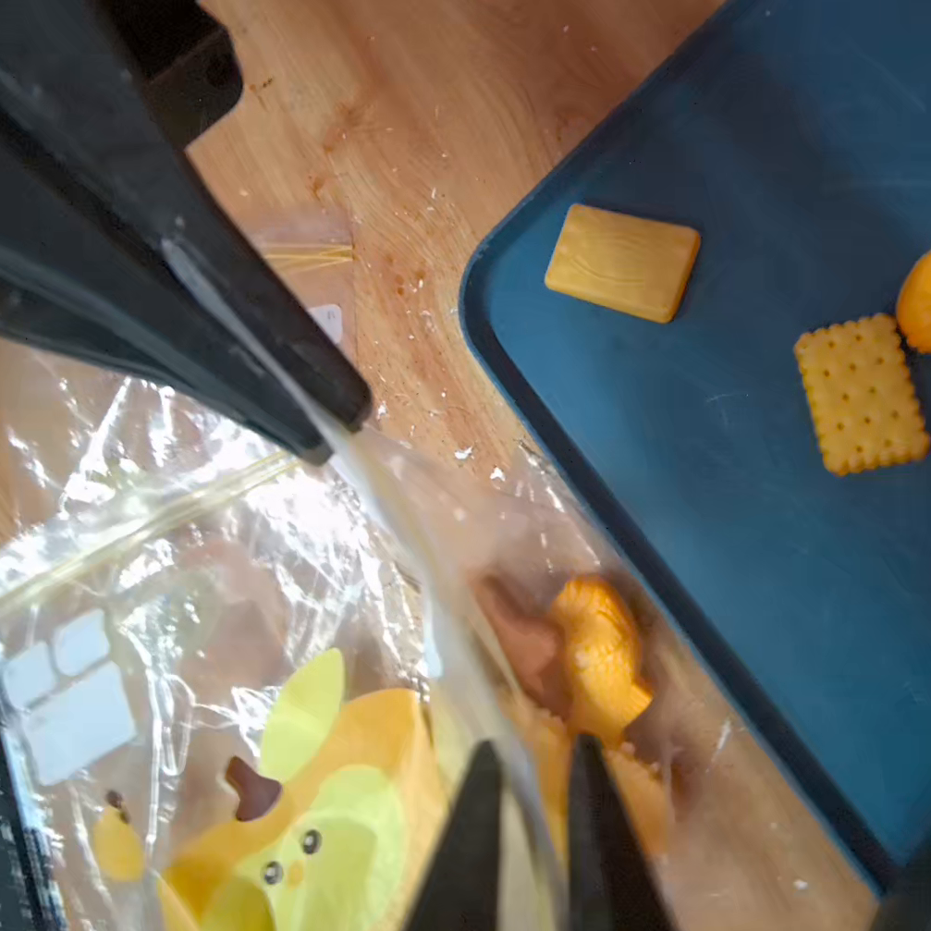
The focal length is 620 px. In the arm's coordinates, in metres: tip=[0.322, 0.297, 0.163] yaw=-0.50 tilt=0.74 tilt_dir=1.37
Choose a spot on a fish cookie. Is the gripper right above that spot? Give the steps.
Fish cookie: at (594, 645)
Going straight down, the gripper lands at: (638, 660)
Offset right in the image ≈ -0.015 m
Offset up in the image ≈ 0.004 m
Image right, in the arm's axes = (cos(yaw), sin(yaw)) = (cos(-0.50), sin(-0.50)) = (0.878, -0.479)
Image up, in the arm's axes = (-sin(yaw), cos(yaw)) = (0.479, 0.878)
Move = offset right × image right + offset up × image up = -0.015 × (0.878, -0.479) + 0.004 × (0.479, 0.878) = (-0.011, 0.011) m
Target = tip + move = (0.322, 0.297) + (-0.011, 0.011) = (0.311, 0.308) m
Distance to move = √((-0.011)² + 0.011²) = 0.016 m
Lined up (within 0.02 m)? 0.016 < 0.02, so yes
